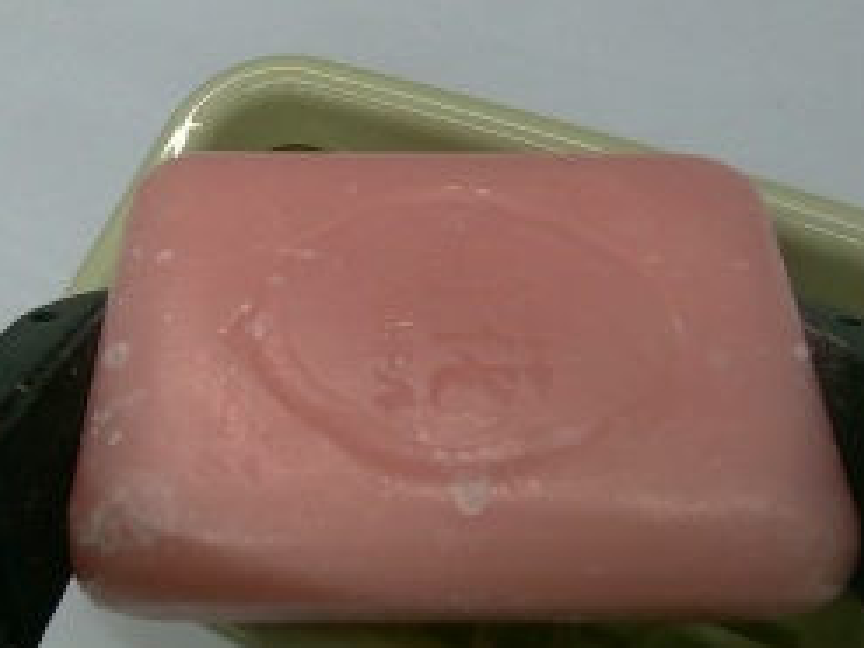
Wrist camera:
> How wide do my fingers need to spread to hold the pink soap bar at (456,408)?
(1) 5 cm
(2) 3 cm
(1)
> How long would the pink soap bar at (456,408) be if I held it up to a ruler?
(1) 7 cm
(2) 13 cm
(1)
